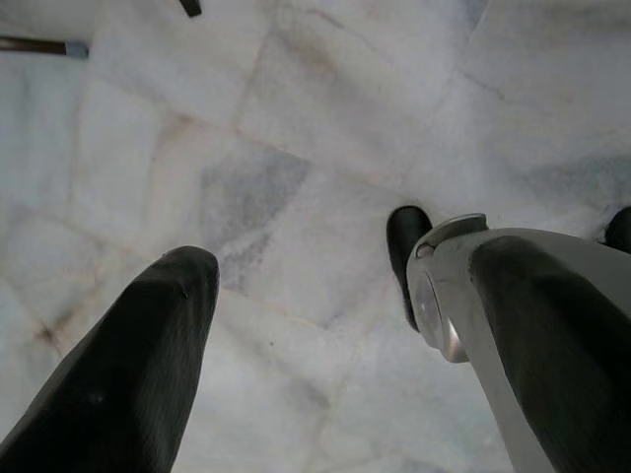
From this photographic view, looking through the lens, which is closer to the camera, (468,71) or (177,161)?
(468,71)

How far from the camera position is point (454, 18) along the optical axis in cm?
56.2

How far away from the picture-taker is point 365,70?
590 mm

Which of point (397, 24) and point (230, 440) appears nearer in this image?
point (397, 24)

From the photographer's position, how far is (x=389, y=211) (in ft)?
2.01

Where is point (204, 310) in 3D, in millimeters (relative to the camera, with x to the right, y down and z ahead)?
(-26, 17, 91)

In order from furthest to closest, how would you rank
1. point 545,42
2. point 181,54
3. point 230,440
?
point 230,440
point 181,54
point 545,42

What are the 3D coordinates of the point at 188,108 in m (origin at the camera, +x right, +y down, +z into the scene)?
(-0.208, -0.202, 0.637)

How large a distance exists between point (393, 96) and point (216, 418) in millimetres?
625

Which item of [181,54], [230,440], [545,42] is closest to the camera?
[545,42]

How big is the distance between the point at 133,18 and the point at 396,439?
2.654 ft

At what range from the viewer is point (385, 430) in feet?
2.21

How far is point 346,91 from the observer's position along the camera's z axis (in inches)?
23.53

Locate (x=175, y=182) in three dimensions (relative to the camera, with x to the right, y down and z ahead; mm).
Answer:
(-238, -87, 660)

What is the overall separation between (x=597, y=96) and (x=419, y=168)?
25.6cm

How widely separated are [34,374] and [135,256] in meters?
0.34

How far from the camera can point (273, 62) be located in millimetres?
608

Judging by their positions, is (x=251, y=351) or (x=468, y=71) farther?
(x=251, y=351)

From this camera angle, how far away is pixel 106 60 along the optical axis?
25.49 inches

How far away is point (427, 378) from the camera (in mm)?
647

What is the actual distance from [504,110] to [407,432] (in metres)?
0.53

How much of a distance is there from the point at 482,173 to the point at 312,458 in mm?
557

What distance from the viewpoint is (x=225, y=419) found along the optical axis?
2.357 feet
